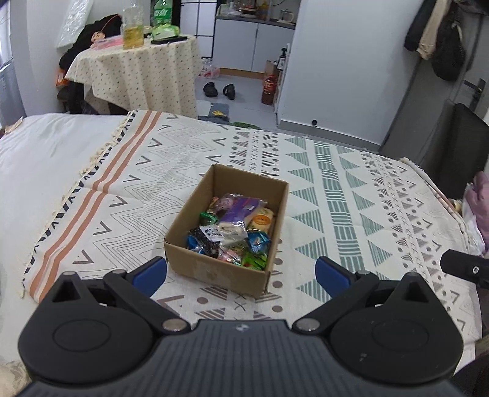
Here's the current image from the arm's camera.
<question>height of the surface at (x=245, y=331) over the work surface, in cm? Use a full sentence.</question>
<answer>The surface at (x=245, y=331) is 29.3 centimetres above the work surface.</answer>
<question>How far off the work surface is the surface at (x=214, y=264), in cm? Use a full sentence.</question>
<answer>The surface at (x=214, y=264) is 9.2 centimetres above the work surface.</answer>
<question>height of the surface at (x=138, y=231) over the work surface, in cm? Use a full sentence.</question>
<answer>Relative to the work surface, the height of the surface at (x=138, y=231) is 0.0 centimetres.</answer>
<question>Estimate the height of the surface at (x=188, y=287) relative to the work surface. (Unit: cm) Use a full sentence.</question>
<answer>The surface at (x=188, y=287) is 0.0 centimetres above the work surface.</answer>
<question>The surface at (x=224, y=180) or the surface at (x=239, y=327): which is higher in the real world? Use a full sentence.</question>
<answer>The one that's higher is the surface at (x=239, y=327).</answer>
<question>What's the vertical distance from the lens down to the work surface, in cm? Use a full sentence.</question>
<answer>The lens's height over the work surface is 35.9 centimetres.</answer>
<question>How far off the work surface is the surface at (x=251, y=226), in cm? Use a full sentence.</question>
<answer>Relative to the work surface, the height of the surface at (x=251, y=226) is 4.4 centimetres.</answer>
